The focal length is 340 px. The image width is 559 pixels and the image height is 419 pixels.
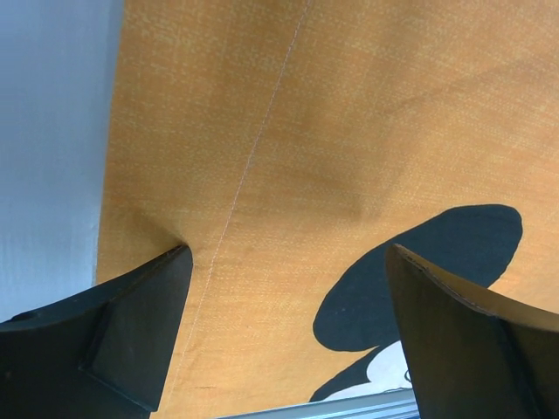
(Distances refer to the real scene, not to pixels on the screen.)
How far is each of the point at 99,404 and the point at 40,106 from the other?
0.081 m

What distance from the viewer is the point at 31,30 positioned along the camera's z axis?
0.084 m

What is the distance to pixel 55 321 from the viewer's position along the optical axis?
0.068 metres

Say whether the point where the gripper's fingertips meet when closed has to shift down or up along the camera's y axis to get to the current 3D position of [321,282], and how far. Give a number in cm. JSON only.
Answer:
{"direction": "down", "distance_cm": 2.1}

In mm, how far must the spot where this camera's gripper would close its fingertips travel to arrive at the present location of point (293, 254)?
18

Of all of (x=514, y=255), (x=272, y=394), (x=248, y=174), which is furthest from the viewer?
(x=272, y=394)

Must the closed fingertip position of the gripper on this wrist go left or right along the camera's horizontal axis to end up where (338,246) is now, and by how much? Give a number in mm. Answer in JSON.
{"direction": "right", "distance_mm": 27}

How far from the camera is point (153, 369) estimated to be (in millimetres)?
110

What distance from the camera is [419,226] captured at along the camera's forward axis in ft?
0.594

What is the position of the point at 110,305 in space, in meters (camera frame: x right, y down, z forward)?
(-0.043, 0.024, 0.084)

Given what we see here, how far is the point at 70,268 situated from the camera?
135 millimetres

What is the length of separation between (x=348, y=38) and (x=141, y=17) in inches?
2.40

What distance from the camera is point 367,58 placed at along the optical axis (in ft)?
0.371

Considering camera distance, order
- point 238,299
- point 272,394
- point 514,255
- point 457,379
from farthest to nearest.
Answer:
point 272,394 → point 514,255 → point 238,299 → point 457,379

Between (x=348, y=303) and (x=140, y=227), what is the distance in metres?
0.135

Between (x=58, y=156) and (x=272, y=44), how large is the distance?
0.246 ft

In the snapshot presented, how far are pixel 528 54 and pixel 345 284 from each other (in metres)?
0.136

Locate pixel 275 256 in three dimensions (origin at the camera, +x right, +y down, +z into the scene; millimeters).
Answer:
(-4, 22, 164)

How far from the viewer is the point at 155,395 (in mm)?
112

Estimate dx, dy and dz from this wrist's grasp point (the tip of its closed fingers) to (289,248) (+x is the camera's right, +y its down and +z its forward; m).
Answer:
(0.002, -0.001, 0.014)

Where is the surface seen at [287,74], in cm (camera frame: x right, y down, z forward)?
(0.1, -4.4, 10.9)

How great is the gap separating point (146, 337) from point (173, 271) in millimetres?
28

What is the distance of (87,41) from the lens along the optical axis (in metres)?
0.089

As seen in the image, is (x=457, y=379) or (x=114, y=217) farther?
(x=114, y=217)

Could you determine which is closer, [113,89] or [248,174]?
[113,89]

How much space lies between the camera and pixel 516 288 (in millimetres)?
271

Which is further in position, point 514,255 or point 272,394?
point 272,394
